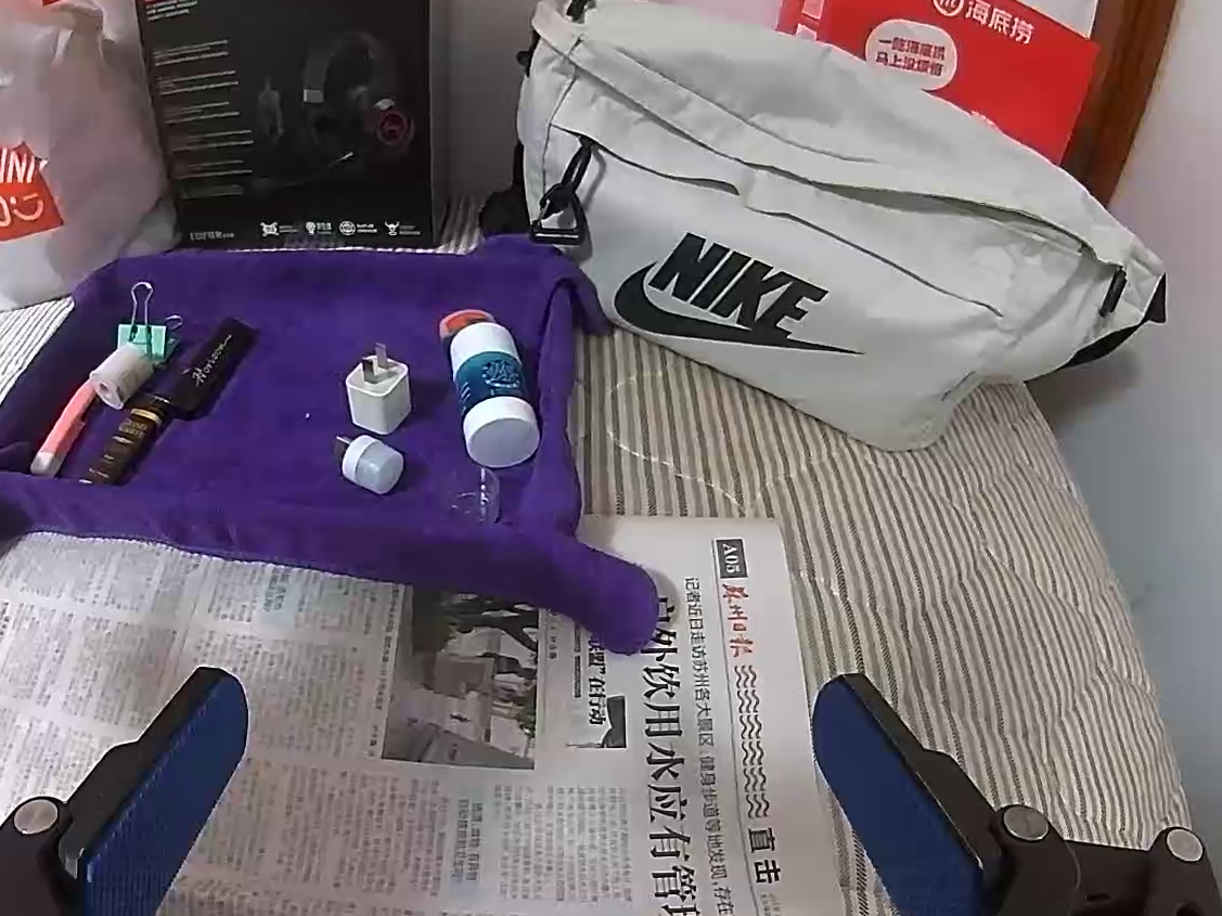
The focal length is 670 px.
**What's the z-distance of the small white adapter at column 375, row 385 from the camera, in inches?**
Estimated at 12.9 inches.

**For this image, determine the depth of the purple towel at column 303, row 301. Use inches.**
Somewhere near 16.1 inches.

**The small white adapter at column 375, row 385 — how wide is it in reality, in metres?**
Best guess: 0.038 metres.

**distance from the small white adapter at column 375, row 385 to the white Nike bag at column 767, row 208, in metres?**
Somewhere around 0.225 metres.

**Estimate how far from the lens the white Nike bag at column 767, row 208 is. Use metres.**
0.316 metres from the camera.

